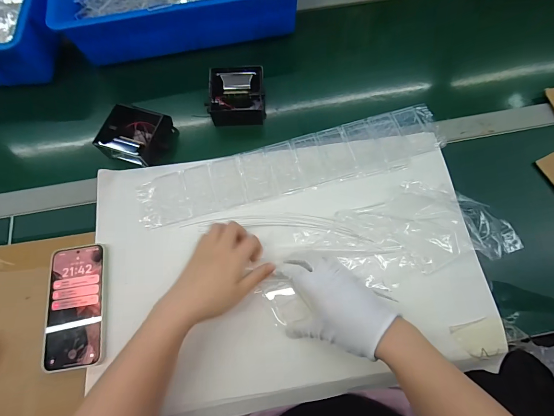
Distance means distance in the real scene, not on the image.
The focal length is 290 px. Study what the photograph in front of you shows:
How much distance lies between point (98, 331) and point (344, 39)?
2.536ft

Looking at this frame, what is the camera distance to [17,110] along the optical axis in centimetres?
84.6

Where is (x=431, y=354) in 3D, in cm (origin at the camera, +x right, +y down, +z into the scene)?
(16.7, 15.8, 31.4)

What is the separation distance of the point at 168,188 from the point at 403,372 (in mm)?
390

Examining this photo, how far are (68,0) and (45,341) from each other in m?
0.57

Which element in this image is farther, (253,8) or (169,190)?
(253,8)

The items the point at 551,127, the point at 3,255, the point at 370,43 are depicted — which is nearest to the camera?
the point at 3,255

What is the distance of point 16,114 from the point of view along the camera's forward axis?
86.8cm

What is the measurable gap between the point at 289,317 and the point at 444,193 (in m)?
0.29

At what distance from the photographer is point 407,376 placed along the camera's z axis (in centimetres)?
30.7

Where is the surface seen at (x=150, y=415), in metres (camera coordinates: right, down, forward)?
(-0.139, 0.228, 0.320)

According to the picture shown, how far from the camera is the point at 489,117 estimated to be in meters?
0.50

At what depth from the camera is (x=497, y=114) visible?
501 millimetres

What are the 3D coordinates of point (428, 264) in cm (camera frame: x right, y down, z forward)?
(21.4, 8.0, 41.2)

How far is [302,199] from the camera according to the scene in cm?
45.1

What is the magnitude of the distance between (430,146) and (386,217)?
0.15 metres

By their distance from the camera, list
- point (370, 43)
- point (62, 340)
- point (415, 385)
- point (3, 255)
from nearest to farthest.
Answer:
point (415, 385) → point (62, 340) → point (3, 255) → point (370, 43)

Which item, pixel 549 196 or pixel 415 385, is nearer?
pixel 415 385

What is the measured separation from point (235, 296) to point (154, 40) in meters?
0.46

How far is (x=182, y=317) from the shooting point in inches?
12.50

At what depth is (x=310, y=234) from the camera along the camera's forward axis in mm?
429

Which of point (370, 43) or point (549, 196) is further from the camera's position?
point (370, 43)

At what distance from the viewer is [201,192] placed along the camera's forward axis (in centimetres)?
45.0
